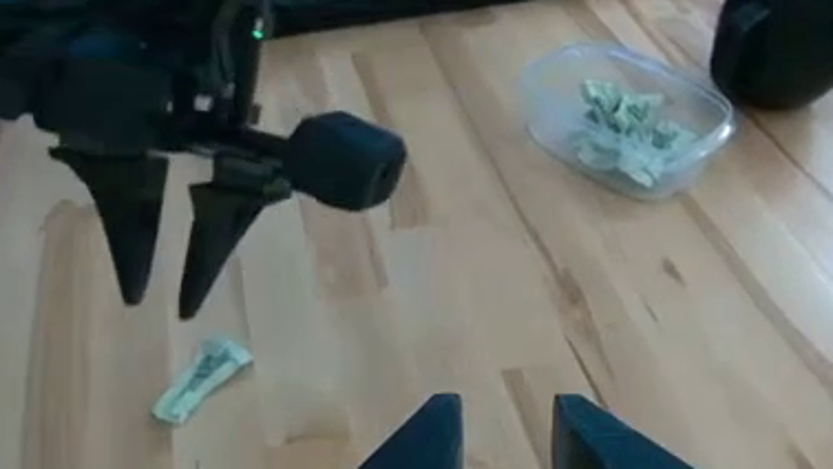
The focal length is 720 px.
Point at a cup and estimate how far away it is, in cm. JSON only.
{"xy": [794, 16], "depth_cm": 49.2}
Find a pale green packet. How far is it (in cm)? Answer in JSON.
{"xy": [224, 357], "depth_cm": 40.2}
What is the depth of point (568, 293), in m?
0.439
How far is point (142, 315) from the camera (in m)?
0.429
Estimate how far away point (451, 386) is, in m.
0.394
